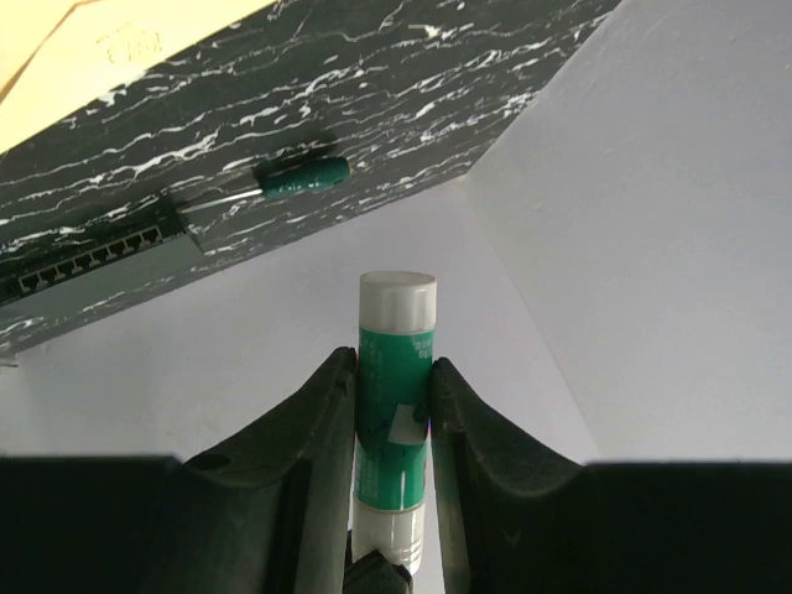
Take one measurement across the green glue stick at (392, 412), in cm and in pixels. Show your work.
Actual size ≈ 7.5 cm
Opposite edges: (387, 557), (398, 273)
Size in the image = √((398 − 387)² + (557 − 273)²) = 284 px
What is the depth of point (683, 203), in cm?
53.4
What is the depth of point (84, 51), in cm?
23.8
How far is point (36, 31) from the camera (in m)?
0.219
